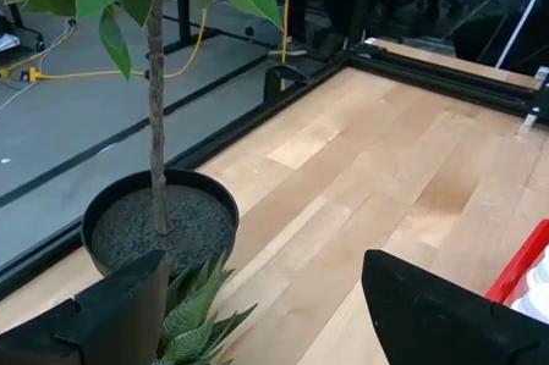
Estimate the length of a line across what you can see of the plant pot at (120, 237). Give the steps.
Physical size ≈ 12.3 cm
Edge pixels: (82, 223), (237, 223)
Apparent size = 237 - 82 = 155 px
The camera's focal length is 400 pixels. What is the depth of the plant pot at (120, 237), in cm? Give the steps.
Depth = focal length * physical size / apparent size = 400 * 12.3 / 155 = 31.7 cm
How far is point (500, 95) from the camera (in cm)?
65.4
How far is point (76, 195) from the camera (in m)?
1.979
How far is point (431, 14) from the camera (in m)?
3.182
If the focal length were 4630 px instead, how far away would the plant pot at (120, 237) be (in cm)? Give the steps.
Depth = focal length * physical size / apparent size = 4630 * 12.3 / 155 = 367.4 cm
